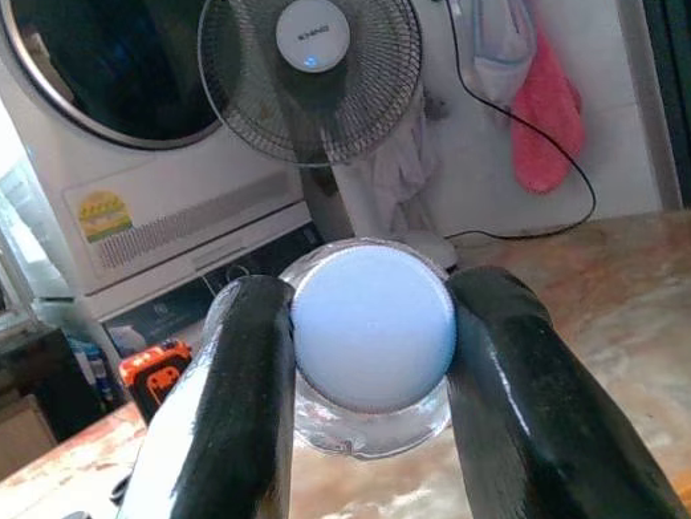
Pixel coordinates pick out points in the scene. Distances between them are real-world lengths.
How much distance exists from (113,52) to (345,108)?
477 millimetres

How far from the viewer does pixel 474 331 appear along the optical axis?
8.4 cm

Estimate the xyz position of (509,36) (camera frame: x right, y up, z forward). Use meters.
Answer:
(0.257, 0.350, 0.851)

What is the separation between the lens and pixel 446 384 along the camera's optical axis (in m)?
0.103

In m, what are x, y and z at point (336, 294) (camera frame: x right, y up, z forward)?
(-0.002, -0.006, 0.094)

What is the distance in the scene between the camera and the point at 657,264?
2.011 ft

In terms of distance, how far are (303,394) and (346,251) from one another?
0.030 meters

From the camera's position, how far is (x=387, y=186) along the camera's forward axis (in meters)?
1.113

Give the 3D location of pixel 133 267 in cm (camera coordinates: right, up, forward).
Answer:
(-40.4, -1.5, 100.5)

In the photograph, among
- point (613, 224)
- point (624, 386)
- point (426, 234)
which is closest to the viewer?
point (624, 386)

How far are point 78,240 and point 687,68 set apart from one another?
3.431 ft

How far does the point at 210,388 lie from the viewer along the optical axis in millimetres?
65

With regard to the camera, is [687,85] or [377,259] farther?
[687,85]

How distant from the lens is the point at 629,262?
646mm

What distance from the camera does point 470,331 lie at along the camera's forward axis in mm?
87

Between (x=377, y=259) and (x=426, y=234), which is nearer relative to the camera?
(x=377, y=259)

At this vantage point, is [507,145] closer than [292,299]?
No

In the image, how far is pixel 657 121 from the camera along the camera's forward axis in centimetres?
86.6

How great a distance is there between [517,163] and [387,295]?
903 millimetres

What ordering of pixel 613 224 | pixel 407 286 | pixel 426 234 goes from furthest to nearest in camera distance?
pixel 426 234
pixel 613 224
pixel 407 286

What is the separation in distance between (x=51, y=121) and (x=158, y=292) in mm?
356

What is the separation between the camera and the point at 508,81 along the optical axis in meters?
0.886

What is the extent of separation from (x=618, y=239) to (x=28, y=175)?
939mm
